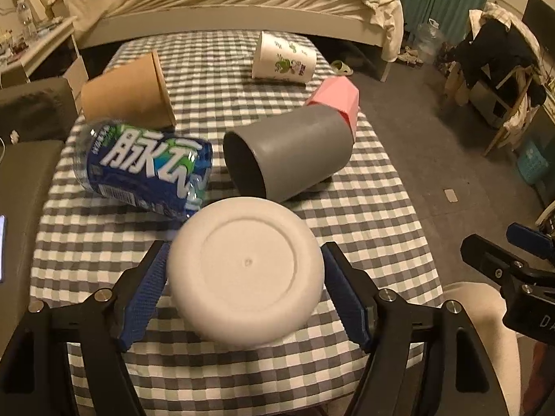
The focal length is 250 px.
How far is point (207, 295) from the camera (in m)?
0.085
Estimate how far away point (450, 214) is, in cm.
81.5
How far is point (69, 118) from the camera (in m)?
0.549
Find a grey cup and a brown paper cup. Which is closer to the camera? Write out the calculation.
Grey cup: at (275, 157), depth ≈ 17.5 cm
Brown paper cup: at (132, 93), depth ≈ 20.9 cm
Compare the depths: 17.5 < 20.9
Answer: grey cup
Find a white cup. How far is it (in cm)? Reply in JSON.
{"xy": [282, 60], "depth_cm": 30.0}
